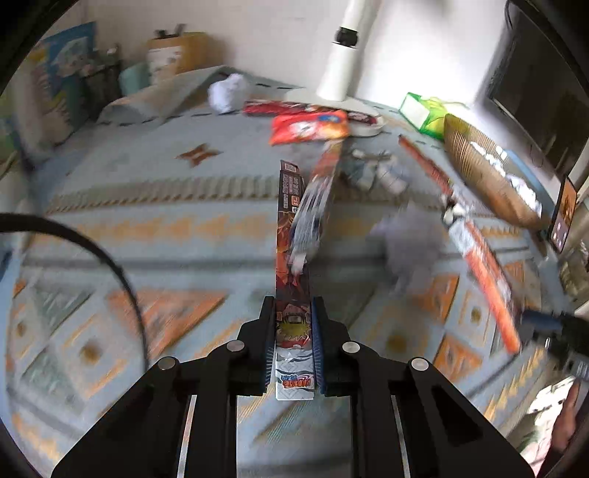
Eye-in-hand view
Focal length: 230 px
Along the viewing direction, how far away is pixel [447, 164]? Use inches. Just the number.

11.6

What's the camera's distance to pixel [423, 364]? Use inches. Just the number.

2.5

what is distance of pixel [239, 301] to the camera
Use inches. Just the number.

5.0

